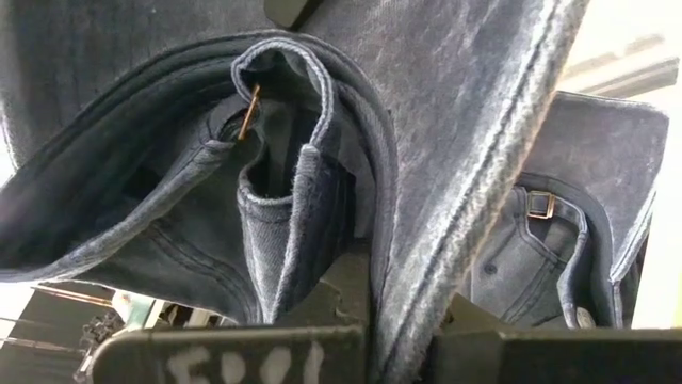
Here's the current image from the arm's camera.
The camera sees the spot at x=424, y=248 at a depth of 6.3 cm.
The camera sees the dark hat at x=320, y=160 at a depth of 9.0 cm.
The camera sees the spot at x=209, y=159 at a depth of 12.0 cm.
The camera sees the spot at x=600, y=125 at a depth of 25.4 cm.
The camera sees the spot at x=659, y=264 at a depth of 17.2 cm.
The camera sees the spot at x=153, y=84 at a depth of 12.1 cm.
